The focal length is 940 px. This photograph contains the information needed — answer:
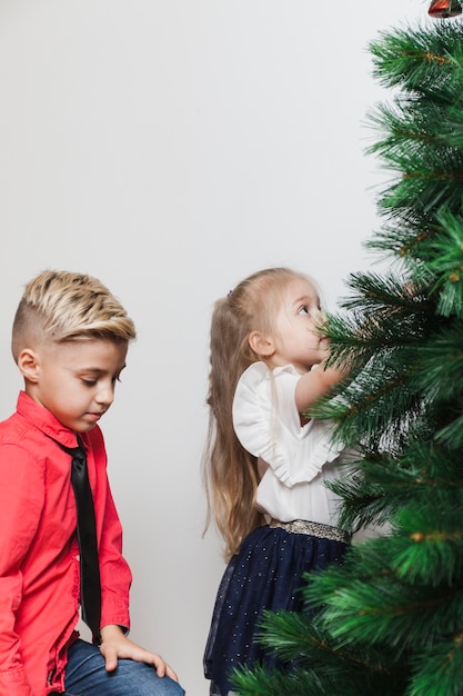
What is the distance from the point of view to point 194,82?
2334 mm

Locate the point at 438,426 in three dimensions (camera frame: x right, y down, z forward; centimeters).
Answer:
(24, 9, 111)

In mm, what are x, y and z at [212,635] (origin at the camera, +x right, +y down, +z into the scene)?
(-34, 522, 1720)

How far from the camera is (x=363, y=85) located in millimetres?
2094

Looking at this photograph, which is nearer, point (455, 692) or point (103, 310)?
point (455, 692)

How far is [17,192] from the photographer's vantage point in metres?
2.61

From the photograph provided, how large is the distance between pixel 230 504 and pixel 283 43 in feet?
3.55

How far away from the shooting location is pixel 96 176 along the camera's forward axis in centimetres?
248

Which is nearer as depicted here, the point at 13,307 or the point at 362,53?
the point at 362,53

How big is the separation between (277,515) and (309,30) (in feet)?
3.71

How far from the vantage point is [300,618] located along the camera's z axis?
3.41 ft

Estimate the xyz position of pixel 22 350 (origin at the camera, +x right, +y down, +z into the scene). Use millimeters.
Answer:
(-327, 4, 1481)

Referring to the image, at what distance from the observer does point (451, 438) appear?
0.94 metres

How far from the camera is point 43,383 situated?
4.81 ft

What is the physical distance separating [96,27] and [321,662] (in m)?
1.95

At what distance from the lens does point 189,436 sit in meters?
2.32

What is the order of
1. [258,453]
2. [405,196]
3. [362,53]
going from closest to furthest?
[405,196] < [258,453] < [362,53]

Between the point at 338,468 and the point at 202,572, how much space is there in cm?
80

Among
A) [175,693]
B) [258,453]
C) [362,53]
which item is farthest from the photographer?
[362,53]

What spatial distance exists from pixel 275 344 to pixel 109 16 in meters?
1.19

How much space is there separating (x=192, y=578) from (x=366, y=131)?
115 cm

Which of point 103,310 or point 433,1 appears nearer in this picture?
point 433,1

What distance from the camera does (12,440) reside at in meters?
1.42
